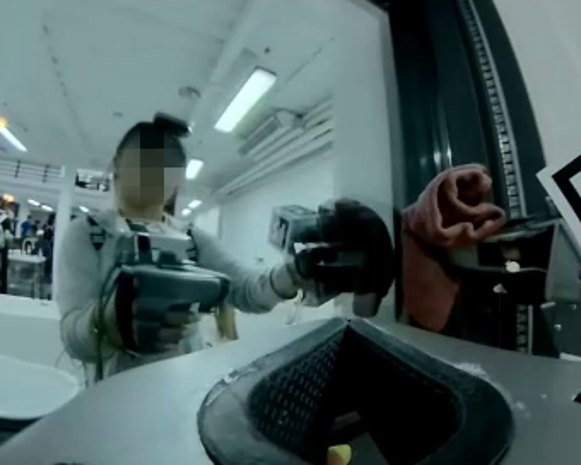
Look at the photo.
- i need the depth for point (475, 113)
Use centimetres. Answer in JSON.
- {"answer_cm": 28.2}
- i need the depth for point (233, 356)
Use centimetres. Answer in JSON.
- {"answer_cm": 8.2}
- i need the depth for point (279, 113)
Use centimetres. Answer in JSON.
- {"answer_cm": 274.8}
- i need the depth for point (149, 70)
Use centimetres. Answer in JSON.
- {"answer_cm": 212.5}
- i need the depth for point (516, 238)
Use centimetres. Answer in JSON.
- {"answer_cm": 14.8}
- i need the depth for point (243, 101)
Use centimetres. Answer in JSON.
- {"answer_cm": 218.2}
